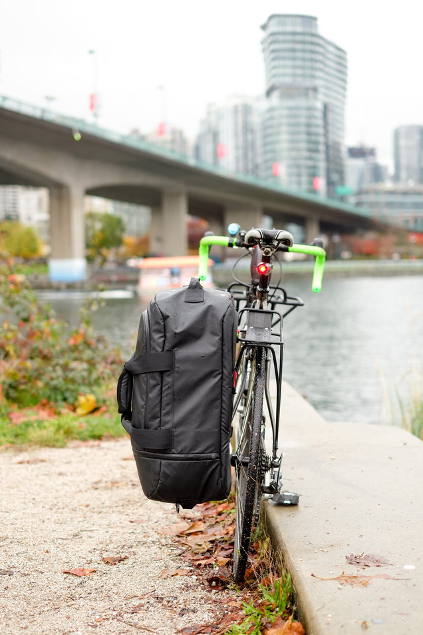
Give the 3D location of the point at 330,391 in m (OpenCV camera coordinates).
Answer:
(1.80, 1.13, 10.61)

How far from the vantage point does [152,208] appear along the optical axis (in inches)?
3120

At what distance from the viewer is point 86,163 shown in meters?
50.9

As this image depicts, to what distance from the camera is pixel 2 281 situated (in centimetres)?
700

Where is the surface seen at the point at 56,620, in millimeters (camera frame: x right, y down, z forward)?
(-568, 1106, 2556)

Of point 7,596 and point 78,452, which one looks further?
point 78,452

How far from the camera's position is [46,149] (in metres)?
46.6

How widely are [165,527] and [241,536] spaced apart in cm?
99

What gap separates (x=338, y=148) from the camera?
228 feet

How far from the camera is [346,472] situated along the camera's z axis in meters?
3.60

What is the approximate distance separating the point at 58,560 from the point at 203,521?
91 centimetres

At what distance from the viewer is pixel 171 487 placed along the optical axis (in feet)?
8.41

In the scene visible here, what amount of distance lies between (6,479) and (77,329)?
357 centimetres

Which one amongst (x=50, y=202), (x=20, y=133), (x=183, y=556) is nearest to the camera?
(x=183, y=556)

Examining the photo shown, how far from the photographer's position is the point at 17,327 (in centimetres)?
726

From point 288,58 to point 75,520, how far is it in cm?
969

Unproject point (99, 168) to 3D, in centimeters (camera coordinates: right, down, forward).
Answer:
(-833, -1109, 5193)

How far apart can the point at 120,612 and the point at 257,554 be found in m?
0.72

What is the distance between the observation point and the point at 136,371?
265 centimetres

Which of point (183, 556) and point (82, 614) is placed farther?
point (183, 556)

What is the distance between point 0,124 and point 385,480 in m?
40.9

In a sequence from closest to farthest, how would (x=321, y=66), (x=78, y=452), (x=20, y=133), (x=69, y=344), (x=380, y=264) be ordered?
1. (x=78, y=452)
2. (x=69, y=344)
3. (x=321, y=66)
4. (x=20, y=133)
5. (x=380, y=264)

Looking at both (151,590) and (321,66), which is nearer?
(151,590)
